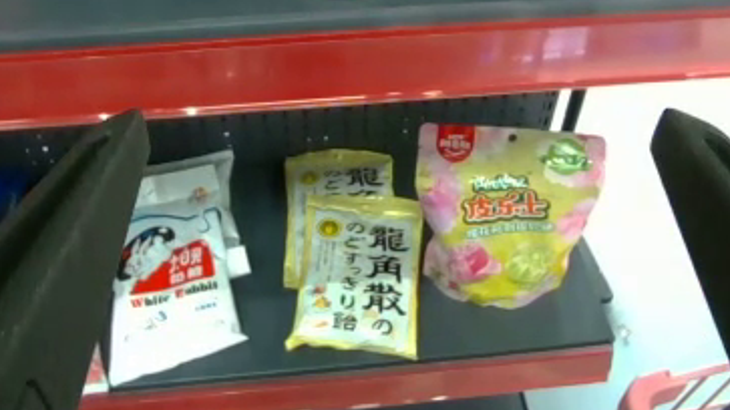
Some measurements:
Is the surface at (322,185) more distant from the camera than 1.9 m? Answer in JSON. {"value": false}
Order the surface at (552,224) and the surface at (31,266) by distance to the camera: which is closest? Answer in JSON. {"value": "surface at (31,266)"}
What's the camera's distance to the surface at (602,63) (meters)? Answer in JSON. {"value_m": 0.384}
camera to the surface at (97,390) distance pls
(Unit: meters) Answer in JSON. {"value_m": 0.672}
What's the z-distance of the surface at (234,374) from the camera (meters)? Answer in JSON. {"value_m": 0.683}
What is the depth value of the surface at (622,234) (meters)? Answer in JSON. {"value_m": 1.422}
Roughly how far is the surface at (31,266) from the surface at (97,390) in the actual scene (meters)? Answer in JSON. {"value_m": 0.648}
